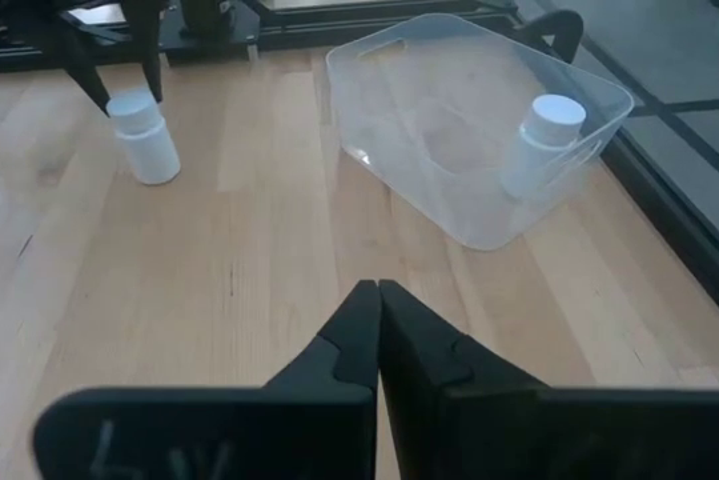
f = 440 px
- I'd like to know the width of the cap located at (554, 120). In mm, please.
- 36 mm
- Range to the cap located at (554, 120), in mm?
- 293 mm
